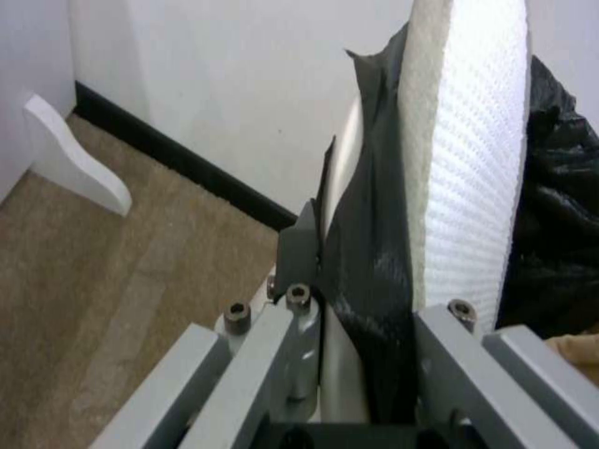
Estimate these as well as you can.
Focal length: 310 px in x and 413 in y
the depth at the white slipper at 475,188 (inches)? Answer in JSON.
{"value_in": 4.9}
Is pixel 163,91 less than 40 inches from the camera? Answer in JSON.
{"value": true}
Could you estimate how far the black liner at 374,262 is from the camera (inches)? Answer in JSON.
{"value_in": 3.9}
how far away is pixel 364,121 from the camera in this shot
Give it in inches. Answer in JSON.
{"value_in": 4.5}
So how far away from us is pixel 57,49 in this picture (inches)? Answer in JSON.
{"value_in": 16.3}
Taking depth into account, what's the distance between pixel 364,121 and pixel 87,237 (inches)? Answer in JSON.
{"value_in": 18.8}
